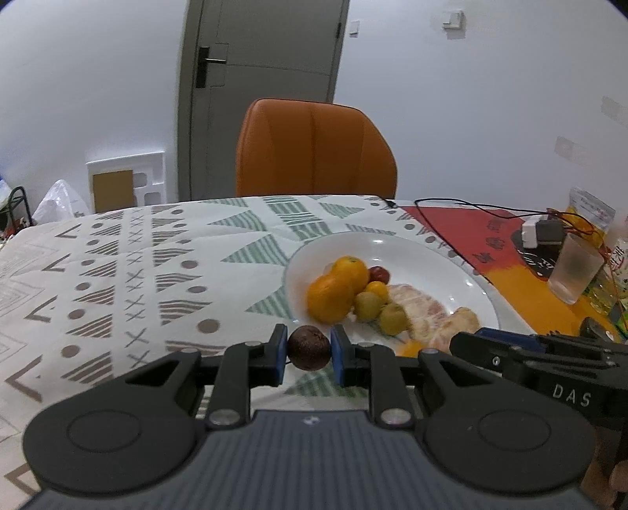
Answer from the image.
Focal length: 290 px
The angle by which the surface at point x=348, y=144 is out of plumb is 18 degrees.
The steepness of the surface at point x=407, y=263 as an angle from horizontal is 38 degrees.
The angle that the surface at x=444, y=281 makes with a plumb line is 52 degrees.
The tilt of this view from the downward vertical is 58 degrees.
